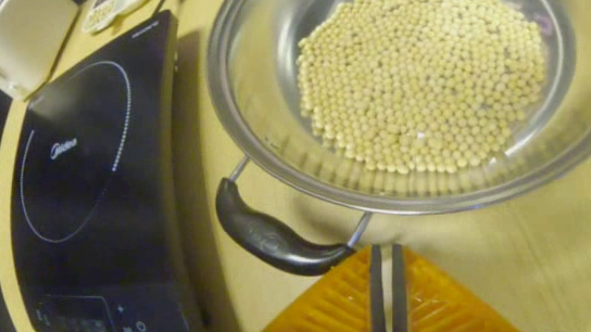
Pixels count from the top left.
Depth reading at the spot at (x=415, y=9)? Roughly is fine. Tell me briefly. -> Maybe 23cm.
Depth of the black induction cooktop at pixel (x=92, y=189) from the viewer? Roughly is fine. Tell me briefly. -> Close to 25cm.
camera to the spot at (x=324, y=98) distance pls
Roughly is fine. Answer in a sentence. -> It's roughly 24cm from the lens.
